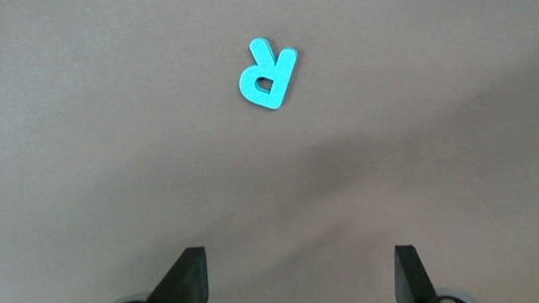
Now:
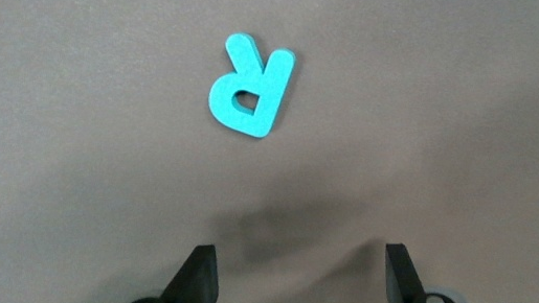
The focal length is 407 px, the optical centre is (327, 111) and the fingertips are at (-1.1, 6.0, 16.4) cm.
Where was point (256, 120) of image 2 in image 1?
[271, 97]
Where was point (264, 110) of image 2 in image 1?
[276, 90]
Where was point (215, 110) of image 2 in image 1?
[243, 91]
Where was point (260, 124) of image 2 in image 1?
[274, 100]
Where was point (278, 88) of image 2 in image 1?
[286, 75]
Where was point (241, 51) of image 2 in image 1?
[260, 50]
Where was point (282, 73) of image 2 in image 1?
[288, 65]
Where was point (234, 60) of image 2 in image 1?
[256, 56]
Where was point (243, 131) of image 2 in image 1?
[262, 104]
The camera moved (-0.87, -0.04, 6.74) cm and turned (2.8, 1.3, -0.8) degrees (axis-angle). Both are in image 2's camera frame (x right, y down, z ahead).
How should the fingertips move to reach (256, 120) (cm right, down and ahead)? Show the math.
Same point in image 1: (271, 97)
Lens distortion: small
Without the rotation = (271, 97) rotated by (-2.8, -1.3, 0.8) degrees = (262, 116)
Parallax in x = 262 - 256 = 6 px, too small to triangulate
Estimated depth ~ 15.0 cm
Right of the camera = (x - centre x) * depth / focal length = (256 - 327) * 15.0 / 407 = -2.6 cm
Down from the camera = (y - centre y) * depth / focal length = (120 - 111) * 15.0 / 407 = 0.3 cm
From the fingertips = (right, down, depth) - fingertips = (-2.6, 0.3, 15.0) - (-1.1, 6.0, 16.4) = (-1.5, -5.7, -1.4) cm
If I closed now, would that point be between the fingertips? no
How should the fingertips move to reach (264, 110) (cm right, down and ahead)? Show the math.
Same point in image 1: (276, 90)
Lens distortion: small
Without the rotation = (276, 90) rotated by (-2.8, -1.3, 0.8) degrees = (267, 109)
Parallax in x = 267 - 264 = 3 px, too small to triangulate
Estimated depth ~ 15.0 cm
Right of the camera = (x - centre x) * depth / focal length = (264 - 327) * 15.0 / 407 = -2.3 cm
Down from the camera = (y - centre y) * depth / focal length = (110 - 111) * 15.0 / 407 = 0.0 cm
From the fingertips = (right, down, depth) - fingertips = (-2.3, 0.0, 15.0) - (-1.1, 6.0, 16.4) = (-1.2, -6.0, -1.4) cm
If I closed now, would that point be between the fingertips? no
